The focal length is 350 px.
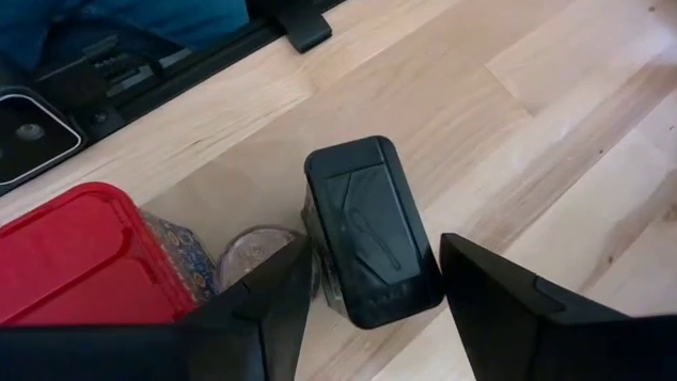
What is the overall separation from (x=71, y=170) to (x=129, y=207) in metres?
0.107

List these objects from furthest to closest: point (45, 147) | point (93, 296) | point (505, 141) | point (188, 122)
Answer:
point (505, 141) → point (188, 122) → point (45, 147) → point (93, 296)

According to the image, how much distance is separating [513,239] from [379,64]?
5.19 inches

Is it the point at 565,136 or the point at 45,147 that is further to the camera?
the point at 565,136

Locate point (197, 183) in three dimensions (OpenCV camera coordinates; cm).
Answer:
(-7.5, -0.4, 18.5)

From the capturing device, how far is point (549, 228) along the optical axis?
202 mm

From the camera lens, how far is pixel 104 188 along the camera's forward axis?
10.3cm

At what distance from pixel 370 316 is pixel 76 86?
168 millimetres

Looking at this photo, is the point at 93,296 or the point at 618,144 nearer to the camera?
the point at 93,296

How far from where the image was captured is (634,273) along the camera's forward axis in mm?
201

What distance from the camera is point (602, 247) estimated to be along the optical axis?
203 mm

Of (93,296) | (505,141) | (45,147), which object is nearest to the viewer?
(93,296)

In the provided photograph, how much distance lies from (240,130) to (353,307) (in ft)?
0.426

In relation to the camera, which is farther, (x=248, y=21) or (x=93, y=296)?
(x=248, y=21)

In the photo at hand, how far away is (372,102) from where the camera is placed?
0.689ft

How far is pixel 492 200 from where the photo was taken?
203mm

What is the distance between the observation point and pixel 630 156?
223 millimetres

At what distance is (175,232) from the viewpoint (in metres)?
0.161

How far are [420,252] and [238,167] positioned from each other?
120mm

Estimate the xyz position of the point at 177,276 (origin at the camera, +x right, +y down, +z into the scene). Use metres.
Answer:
(-0.048, 0.026, 0.104)

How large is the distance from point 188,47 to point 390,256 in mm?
199

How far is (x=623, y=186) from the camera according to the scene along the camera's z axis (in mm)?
216

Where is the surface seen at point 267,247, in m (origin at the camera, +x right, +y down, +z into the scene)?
(-0.025, 0.020, 0.124)
